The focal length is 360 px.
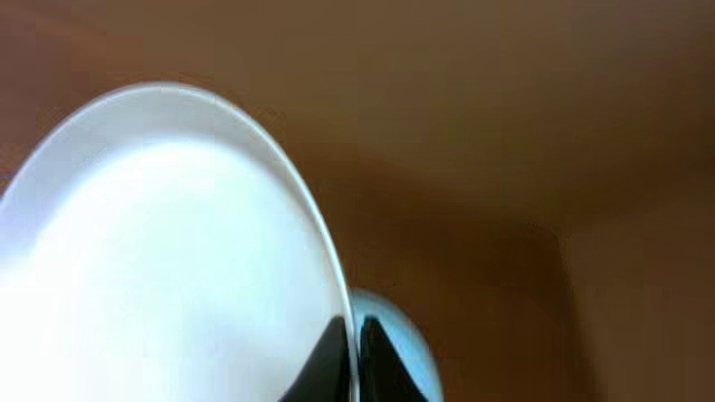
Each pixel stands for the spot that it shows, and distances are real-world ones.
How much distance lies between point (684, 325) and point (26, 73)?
85.3 centimetres

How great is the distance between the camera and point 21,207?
0.154m

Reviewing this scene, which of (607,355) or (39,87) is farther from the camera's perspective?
(607,355)

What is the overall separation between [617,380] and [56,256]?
2.460 feet

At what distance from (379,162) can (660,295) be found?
488mm

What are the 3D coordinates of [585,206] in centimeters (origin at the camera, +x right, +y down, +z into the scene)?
(36.5, 1.0, 56.7)

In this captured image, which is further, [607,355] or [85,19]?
[607,355]

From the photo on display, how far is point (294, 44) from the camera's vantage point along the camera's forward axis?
1.207 ft

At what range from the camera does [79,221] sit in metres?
0.157

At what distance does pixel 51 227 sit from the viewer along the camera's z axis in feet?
0.517

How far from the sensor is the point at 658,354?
1.799ft

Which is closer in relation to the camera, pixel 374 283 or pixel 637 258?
pixel 374 283

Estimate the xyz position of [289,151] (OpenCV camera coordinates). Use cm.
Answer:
(-7.9, -5.9, 44.7)

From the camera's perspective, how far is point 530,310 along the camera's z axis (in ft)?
1.962

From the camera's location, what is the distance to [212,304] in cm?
13.4

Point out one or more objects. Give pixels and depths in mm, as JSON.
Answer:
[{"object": "white plate", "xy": [169, 257], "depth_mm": 144}]

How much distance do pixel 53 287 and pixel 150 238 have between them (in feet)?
0.163

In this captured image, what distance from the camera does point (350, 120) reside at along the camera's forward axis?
0.448 metres
